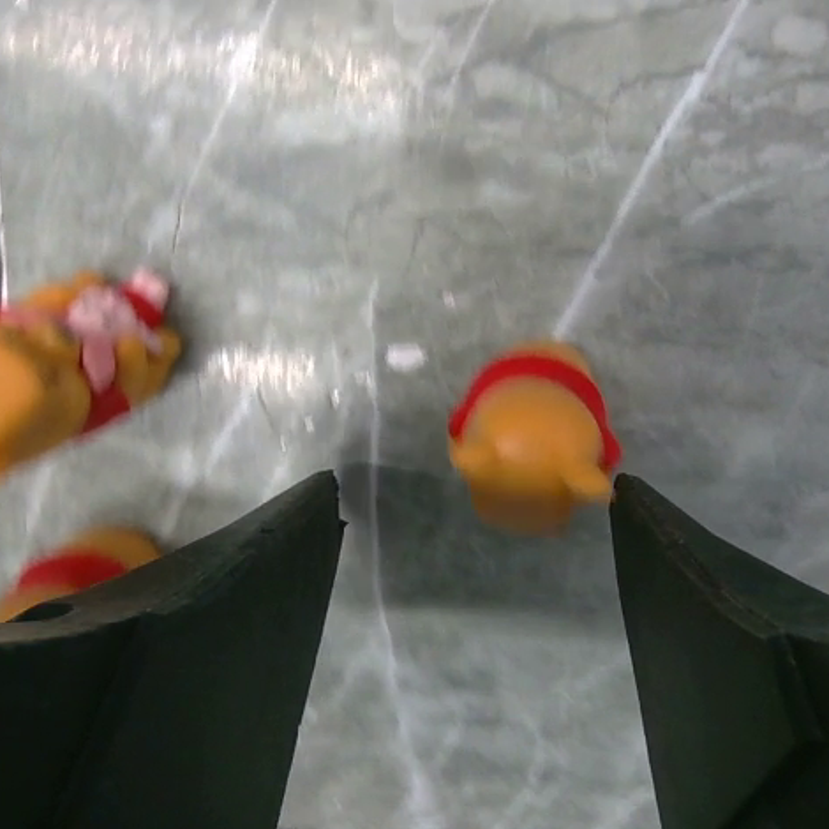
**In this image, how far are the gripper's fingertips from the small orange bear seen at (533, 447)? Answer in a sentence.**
The small orange bear seen at (533, 447) lies roughly 4.8 cm from the fingertips.

